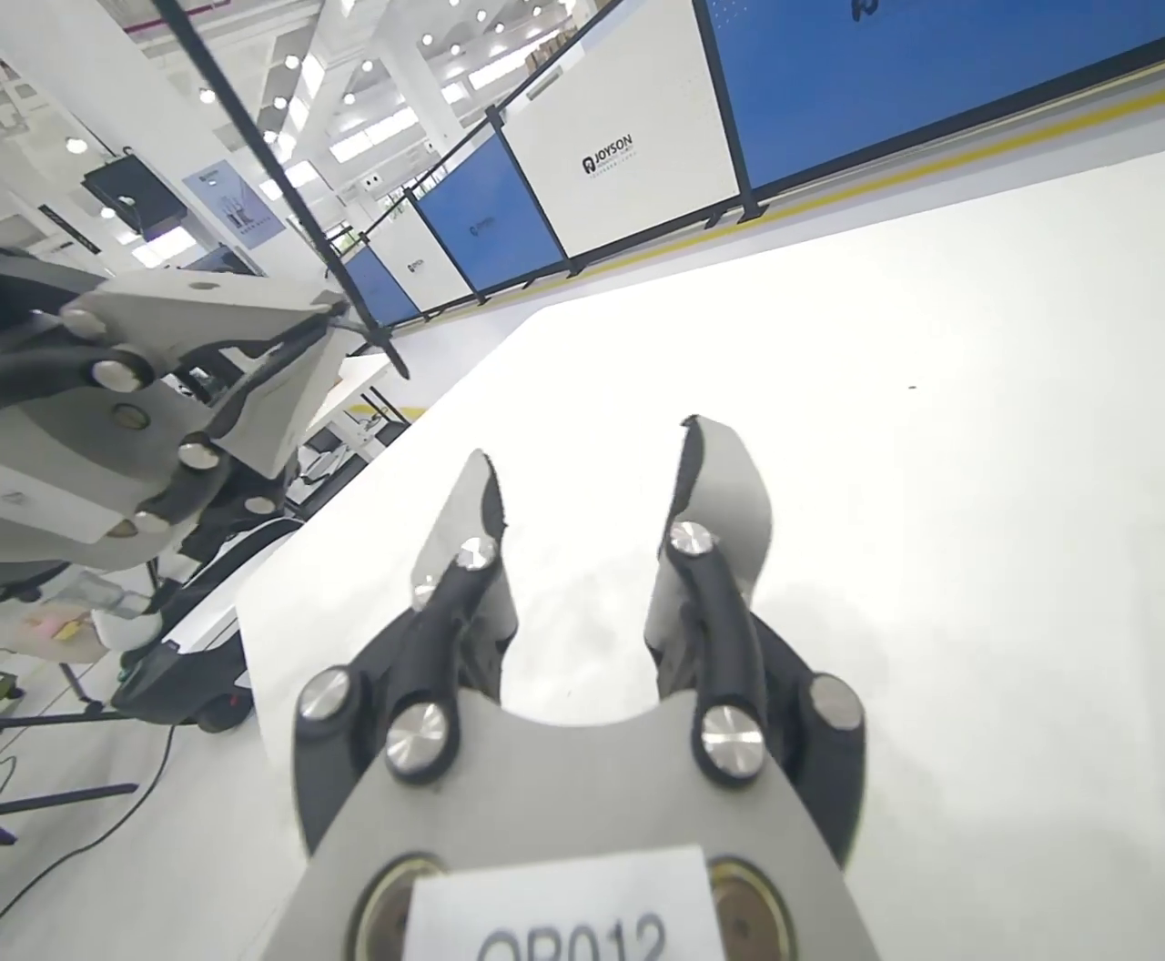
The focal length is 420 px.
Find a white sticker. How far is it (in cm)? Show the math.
Pixel: (644, 905)
Edges: (410, 903), (712, 903)
Apparent size = 712 − 410 = 302 px
True size ≈ 3.2 cm
Distance = focal length × true size ÷ apparent size = 420 × 3.2 ÷ 302 = 4.5 cm
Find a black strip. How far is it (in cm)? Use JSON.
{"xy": [754, 211], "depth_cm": 204.5}
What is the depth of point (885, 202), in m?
1.55
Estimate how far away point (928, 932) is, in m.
0.10
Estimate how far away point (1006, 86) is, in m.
1.40
